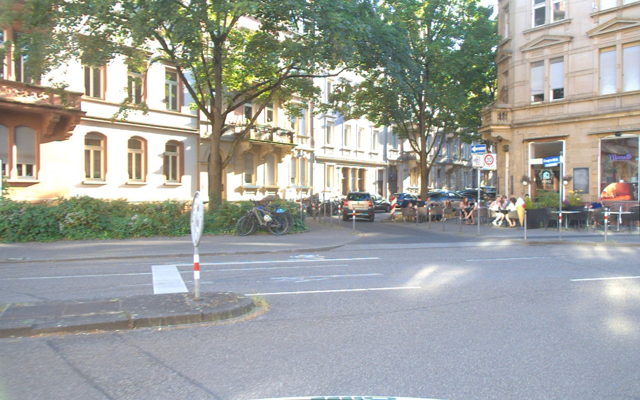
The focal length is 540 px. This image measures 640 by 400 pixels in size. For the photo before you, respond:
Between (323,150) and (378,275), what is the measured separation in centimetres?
3296

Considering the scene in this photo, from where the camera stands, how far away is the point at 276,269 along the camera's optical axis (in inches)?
439

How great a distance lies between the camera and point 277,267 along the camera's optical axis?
11528 mm

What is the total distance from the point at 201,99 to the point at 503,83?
16396 millimetres

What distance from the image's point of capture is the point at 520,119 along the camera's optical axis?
27.6 metres

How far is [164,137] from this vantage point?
29.7 meters

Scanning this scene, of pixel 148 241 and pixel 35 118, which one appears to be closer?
pixel 148 241

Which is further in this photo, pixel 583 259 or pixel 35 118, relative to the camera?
pixel 35 118

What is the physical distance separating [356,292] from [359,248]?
26.7 ft

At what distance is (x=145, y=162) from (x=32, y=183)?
632 cm

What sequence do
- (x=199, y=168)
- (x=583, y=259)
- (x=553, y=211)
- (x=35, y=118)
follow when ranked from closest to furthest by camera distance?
(x=583, y=259) < (x=553, y=211) < (x=35, y=118) < (x=199, y=168)

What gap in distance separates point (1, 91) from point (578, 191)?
25897mm

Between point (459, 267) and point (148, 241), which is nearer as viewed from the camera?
point (459, 267)

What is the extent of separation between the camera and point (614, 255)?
14.1 meters

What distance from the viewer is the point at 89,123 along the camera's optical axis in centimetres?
2597

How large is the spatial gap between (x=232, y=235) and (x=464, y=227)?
10.6 m

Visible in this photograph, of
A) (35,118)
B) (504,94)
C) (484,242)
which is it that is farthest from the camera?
(504,94)

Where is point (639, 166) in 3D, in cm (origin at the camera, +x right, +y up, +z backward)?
(1359, 124, -2324)

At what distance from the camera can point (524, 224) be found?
901 inches

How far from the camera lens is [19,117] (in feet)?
75.6

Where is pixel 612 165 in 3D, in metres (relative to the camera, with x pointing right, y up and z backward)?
(12.97, 1.36, -24.33)

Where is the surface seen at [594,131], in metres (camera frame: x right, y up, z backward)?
(12.36, 2.83, -24.67)

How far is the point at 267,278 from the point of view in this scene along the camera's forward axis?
972cm
